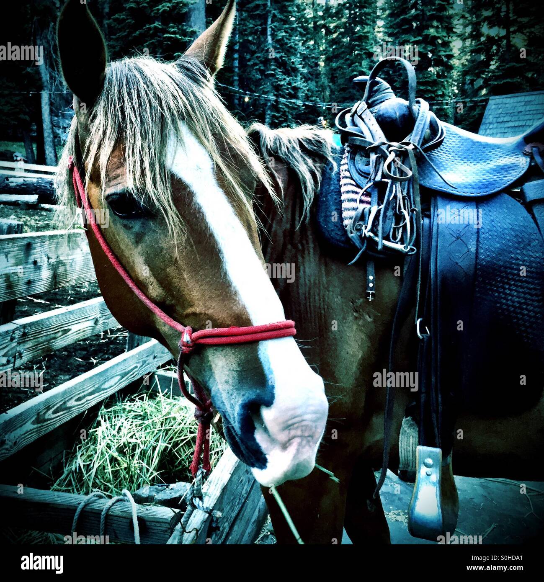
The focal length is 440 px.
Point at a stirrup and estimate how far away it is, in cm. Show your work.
Pixel: (432, 495)
Edge pixels: (431, 541), (433, 447)
Span in pixels = √((433 - 431)² + (541 - 447)²) = 94 px
True span ≈ 17.0 cm
Depth = focal length × true span / span in pixels = 440 × 17.0 / 94 = 79.6 cm
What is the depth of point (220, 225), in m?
0.63
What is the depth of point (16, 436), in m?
1.07
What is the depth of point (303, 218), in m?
0.86
